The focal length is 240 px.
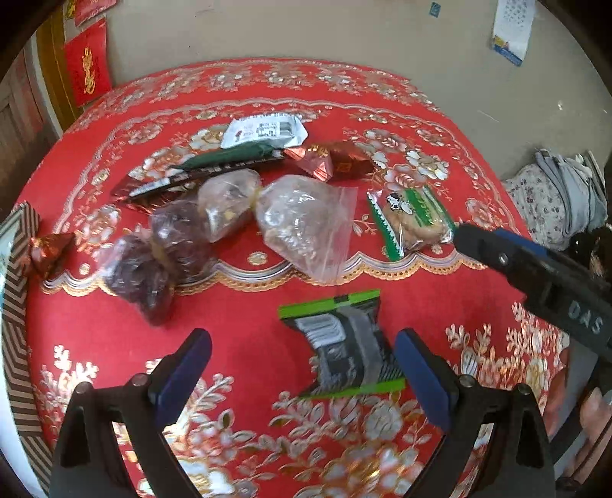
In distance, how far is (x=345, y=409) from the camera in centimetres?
11.7

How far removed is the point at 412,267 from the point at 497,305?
0.104 meters

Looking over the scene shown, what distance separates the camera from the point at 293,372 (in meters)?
0.125

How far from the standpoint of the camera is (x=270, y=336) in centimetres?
13.4

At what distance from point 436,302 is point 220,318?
0.153 metres

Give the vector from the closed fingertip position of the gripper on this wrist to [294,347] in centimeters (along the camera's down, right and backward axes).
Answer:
(1.5, -0.5, -0.2)

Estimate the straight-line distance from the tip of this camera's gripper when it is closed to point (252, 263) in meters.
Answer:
0.054

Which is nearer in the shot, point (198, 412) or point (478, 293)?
point (198, 412)

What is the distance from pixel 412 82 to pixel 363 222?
0.589 m

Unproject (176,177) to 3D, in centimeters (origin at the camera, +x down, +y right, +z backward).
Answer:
(-6.6, -9.6, -15.1)

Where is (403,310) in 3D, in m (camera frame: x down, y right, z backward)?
(0.033, 0.070, -0.150)

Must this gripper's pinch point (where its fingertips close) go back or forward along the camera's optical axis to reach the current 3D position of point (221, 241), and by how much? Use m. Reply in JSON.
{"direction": "forward", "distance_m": 0.028}

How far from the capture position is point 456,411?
0.175 feet

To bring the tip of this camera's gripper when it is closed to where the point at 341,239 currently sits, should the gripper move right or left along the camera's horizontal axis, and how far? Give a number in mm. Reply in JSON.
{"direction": "right", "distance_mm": 24}

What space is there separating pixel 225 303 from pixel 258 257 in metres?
0.039

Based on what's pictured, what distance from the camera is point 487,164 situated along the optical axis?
28.0 centimetres

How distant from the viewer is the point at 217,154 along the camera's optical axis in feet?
0.558

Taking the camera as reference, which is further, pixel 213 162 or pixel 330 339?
pixel 213 162

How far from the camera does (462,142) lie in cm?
29.9

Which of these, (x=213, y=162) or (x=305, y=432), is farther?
(x=213, y=162)

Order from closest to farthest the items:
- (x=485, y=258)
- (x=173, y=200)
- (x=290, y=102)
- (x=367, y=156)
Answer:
(x=485, y=258) < (x=173, y=200) < (x=367, y=156) < (x=290, y=102)

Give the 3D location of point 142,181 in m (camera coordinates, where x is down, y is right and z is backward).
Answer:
(-0.076, -0.148, -0.171)

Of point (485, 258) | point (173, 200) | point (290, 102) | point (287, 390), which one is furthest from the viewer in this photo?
point (290, 102)

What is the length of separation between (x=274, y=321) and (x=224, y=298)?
0.035m

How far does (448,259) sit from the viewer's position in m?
0.175

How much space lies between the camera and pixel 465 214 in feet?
0.675

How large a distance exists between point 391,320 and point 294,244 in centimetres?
8.2
